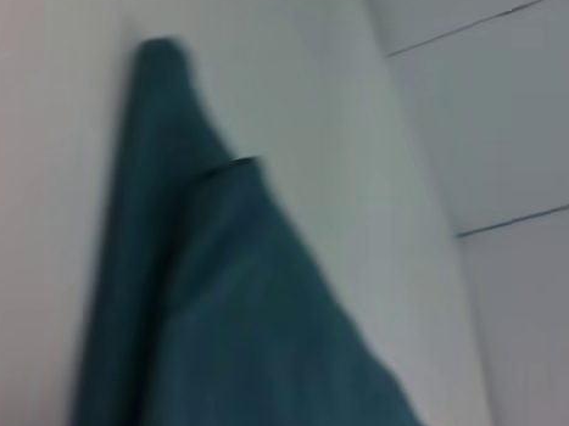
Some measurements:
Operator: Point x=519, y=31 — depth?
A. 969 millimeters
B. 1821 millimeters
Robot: A.
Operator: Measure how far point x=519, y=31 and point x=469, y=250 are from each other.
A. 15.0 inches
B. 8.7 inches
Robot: A.
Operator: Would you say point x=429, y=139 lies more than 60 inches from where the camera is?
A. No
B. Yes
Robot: A.
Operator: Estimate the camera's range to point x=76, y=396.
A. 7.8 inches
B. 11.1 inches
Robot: A.
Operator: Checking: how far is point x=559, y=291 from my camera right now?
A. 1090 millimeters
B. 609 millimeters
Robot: A.
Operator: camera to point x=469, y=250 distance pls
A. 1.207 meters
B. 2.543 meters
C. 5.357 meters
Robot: A.
